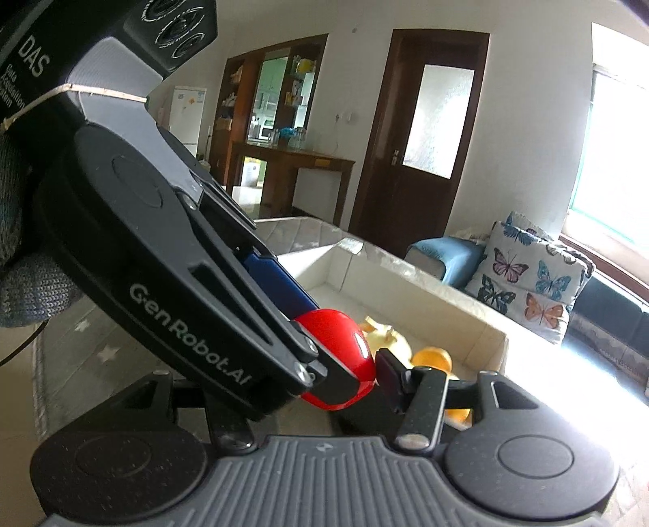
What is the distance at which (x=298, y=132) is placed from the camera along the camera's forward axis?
8.816 ft

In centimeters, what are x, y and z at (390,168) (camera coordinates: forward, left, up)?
(243.3, -57.2, 96.5)

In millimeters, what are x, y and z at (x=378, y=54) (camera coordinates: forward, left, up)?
(2059, -473, 1967)

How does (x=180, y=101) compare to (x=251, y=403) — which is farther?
(x=180, y=101)

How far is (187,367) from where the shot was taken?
0.063m

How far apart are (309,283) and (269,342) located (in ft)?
1.220

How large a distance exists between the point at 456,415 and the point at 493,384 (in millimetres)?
144

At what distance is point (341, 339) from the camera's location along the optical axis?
0.140m

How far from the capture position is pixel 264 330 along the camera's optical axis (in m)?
0.070

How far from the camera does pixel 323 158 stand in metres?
2.262

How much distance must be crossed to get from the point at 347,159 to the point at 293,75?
1.458 meters

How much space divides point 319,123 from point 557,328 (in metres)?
2.621

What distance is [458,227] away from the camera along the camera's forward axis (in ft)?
6.349

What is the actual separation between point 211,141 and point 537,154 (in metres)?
4.271

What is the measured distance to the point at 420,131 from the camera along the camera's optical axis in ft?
7.307

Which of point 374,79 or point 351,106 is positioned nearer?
point 374,79

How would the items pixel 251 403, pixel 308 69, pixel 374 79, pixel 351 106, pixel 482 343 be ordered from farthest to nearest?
pixel 308 69 → pixel 351 106 → pixel 374 79 → pixel 482 343 → pixel 251 403

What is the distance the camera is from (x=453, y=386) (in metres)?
0.092

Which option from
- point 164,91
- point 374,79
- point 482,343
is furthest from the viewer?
point 164,91

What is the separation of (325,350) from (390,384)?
0.030 meters

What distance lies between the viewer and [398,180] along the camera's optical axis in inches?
94.11

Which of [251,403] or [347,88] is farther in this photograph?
[347,88]

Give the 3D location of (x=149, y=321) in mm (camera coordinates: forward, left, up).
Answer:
(55, 36, -9)
